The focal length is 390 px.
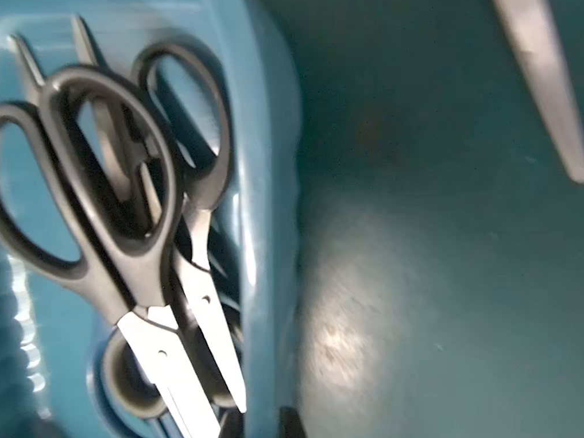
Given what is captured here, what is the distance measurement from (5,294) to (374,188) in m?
0.178

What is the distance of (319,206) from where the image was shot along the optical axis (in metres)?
0.149

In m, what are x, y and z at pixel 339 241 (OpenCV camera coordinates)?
(0.017, 0.008, 0.153)

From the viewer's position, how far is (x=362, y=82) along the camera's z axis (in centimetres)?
13.5

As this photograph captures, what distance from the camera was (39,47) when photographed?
0.448ft

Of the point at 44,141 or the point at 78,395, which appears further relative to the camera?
the point at 78,395

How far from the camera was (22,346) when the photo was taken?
0.181 m

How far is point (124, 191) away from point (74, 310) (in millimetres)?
80

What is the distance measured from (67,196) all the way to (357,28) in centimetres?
10.9

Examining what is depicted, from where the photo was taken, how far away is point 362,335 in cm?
16.3

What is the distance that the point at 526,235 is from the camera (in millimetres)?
145

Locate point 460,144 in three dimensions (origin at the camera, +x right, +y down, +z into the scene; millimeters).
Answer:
(55, -23, 138)

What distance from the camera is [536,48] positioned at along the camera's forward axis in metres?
0.128

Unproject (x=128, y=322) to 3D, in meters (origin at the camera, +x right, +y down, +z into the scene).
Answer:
(-0.061, 0.036, 0.136)

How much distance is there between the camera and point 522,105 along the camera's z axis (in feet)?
0.436

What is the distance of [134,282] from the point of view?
13.0cm

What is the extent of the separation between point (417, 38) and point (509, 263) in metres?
0.079

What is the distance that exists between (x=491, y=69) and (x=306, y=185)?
6.7 cm

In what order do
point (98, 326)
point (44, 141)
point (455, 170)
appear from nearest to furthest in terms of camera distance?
point (44, 141)
point (455, 170)
point (98, 326)

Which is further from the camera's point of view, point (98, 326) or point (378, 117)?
point (98, 326)

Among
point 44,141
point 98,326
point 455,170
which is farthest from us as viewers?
point 98,326

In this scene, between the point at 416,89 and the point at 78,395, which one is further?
the point at 78,395

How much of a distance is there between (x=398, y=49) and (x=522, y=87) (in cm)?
3.9
